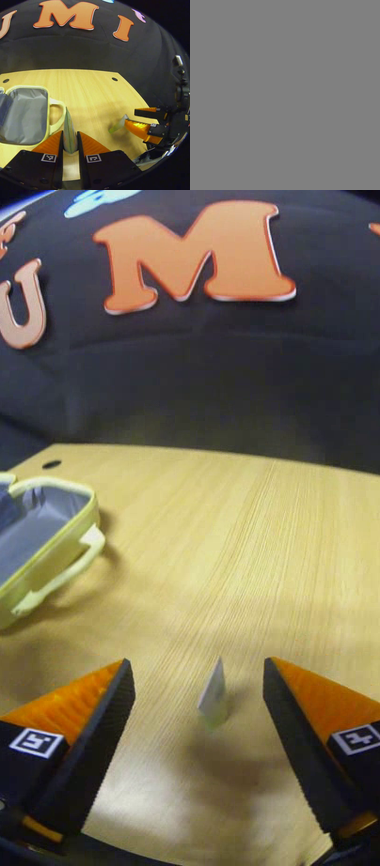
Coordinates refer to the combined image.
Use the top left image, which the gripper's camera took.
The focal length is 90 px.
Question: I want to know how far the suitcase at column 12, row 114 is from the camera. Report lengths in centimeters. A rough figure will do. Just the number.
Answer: 22

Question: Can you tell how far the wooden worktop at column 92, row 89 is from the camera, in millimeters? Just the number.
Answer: 513

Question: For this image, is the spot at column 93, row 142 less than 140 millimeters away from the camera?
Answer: Yes.

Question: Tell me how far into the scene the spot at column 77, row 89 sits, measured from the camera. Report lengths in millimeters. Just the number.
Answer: 476

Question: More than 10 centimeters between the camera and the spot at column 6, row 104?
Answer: Yes.

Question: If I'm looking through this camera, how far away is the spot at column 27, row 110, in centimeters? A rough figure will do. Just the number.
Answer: 28

